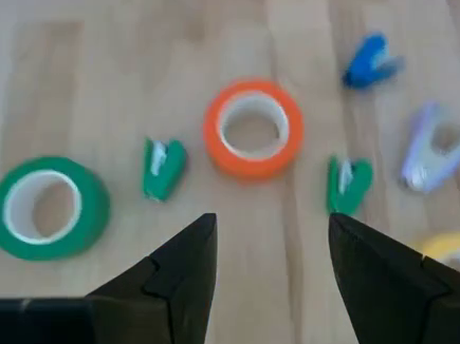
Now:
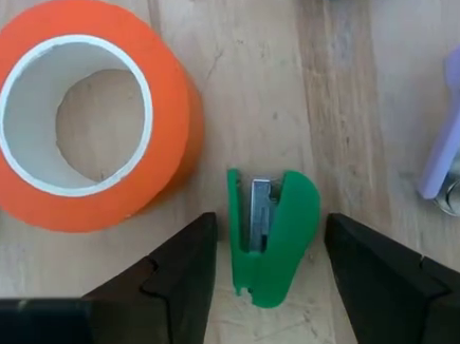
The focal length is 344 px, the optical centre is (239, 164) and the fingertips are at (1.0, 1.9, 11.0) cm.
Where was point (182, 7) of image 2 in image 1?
[289, 88]
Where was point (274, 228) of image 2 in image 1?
[351, 185]
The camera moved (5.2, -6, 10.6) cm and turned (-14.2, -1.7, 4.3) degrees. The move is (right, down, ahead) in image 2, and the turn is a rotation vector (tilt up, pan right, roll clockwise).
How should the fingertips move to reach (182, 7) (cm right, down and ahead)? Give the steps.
In image 1: (289, 88)
Lens distortion: small
Without the rotation = (289, 88) rotated by (14.2, 1.7, -4.3) degrees = (295, -14)
Shift in x = 295 - 182 = 113 px
Pixels from centre = 295 - 239 = 56 px
Depth = (focal length * move right - pixels from centre * move ahead) / shift = (344 * 5.2 - 56 * 10.6) / 113 = (1788.8 - 593.6) / 113 = 1195.2 / 113 = 10.6 cm
Right of the camera = (x - centre x) * depth / focal length = (182 - 239) * 10.6 / 344 = -1.8 cm
Down from the camera = (y - centre y) * depth / focal length = (7 - 164) * 10.6 / 344 = -4.8 cm
Offset = (right, down, depth) - fingertips = (-1.8, -4.8, 10.6) - (1.0, 1.9, 11.0) = (-2.8, -6.7, -0.4) cm
Between the fingers? no
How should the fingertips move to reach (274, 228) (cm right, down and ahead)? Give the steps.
In image 1: (351, 185)
Lens distortion: small
Without the rotation = (351, 185) rotated by (14.2, 1.7, -4.3) degrees = (363, 90)
Shift in y = 90 - 228 = -138 px
Pixels from centre = 90 - 164 = -74 px
Depth = (focal length * move down - pixels from centre * move ahead) / shift = (344 * (-6) - (-74) * 10.6) / (-138) = (-2064 - (-784.4)) / (-138) = -1279.6 / (-138) = 9.3 cm
Right of the camera = (x - centre x) * depth / focal length = (274 - 239) * 9.3 / 344 = 0.9 cm
Down from the camera = (y - centre y) * depth / focal length = (228 - 164) * 9.3 / 344 = 1.7 cm
Offset = (right, down, depth) - fingertips = (0.9, 1.7, 9.3) - (1.0, 1.9, 11.0) = (-0.1, -0.2, -1.7) cm
Between the fingers? yes
